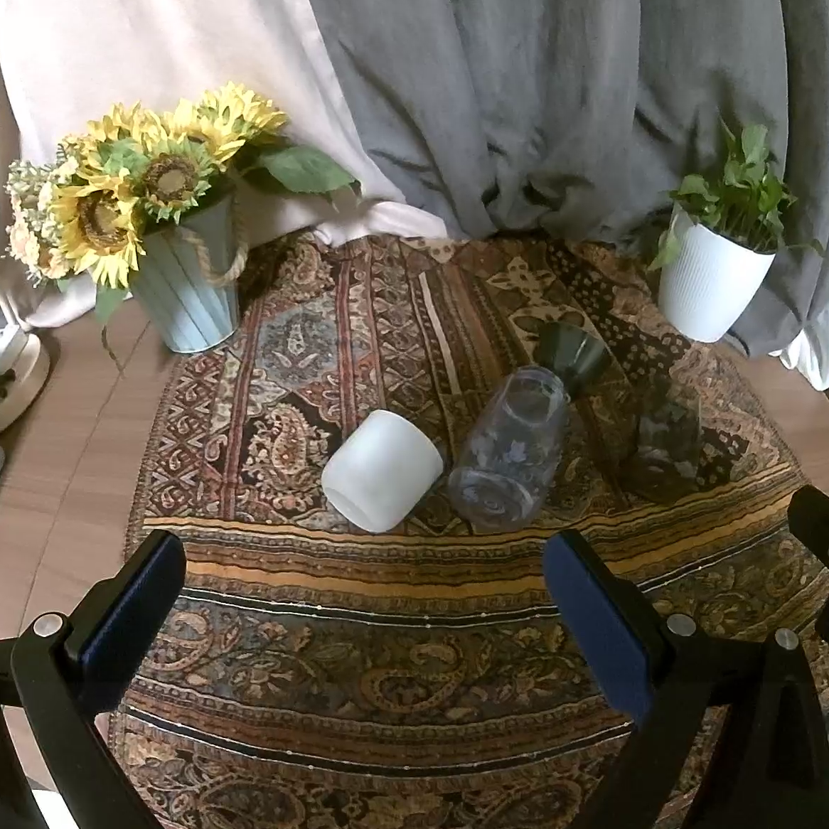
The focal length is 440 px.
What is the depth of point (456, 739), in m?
0.210
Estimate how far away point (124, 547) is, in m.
0.312
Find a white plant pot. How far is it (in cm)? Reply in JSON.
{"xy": [710, 284], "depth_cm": 36.3}
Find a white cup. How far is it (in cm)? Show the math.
Location: (382, 470)
Opposite edges: (344, 516), (417, 428)
Apparent size = sqrt((417 - 344)^2 + (516 - 428)^2) = 114 px
Physical size: about 7.8 cm
Distance from the camera = focal length * physical size / apparent size = 440 * 7.8 / 114 = 30.1 cm
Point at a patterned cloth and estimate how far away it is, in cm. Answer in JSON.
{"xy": [335, 688], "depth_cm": 23.9}
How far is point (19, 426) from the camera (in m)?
0.421
